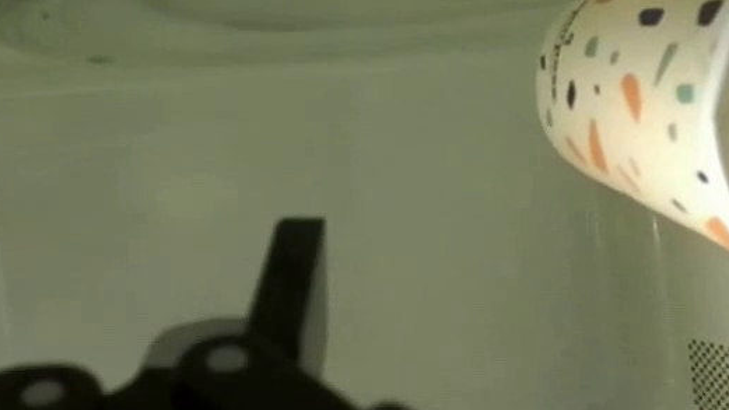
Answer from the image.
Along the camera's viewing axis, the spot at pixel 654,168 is 217 millimeters out.
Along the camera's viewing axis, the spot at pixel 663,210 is 235 millimeters out.
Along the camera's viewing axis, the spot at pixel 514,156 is 457 millimeters out.
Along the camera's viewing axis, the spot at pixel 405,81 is 434 millimeters out.
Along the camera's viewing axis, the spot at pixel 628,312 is 478 millimeters out.
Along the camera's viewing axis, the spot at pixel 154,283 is 403 millimeters out.
